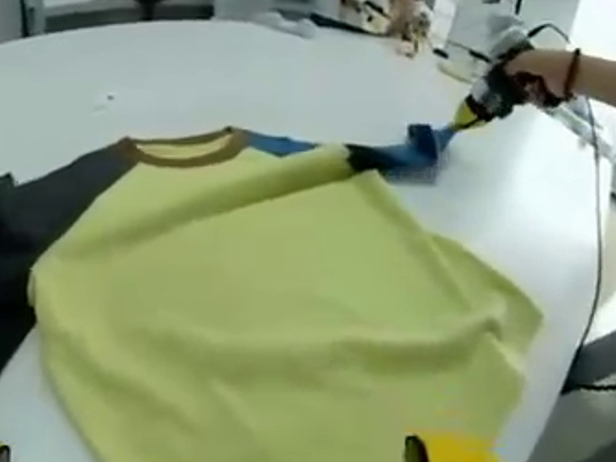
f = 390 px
For this image, determine the depth of the soft yellow shirt seen at 271,363. Report lengths in millimeters.

215 millimeters

Give the 3D distance separating the soft yellow shirt seen at 271,363 and the spot at 396,150. Report lengths in millimeters.

349 millimeters

What's the depth of the blue sleeve seen at 409,154 in this frame (millimeters)?

487 millimeters

Could you estimate how far the spot at 58,261 is from the camera (millimeters)?

221 millimeters

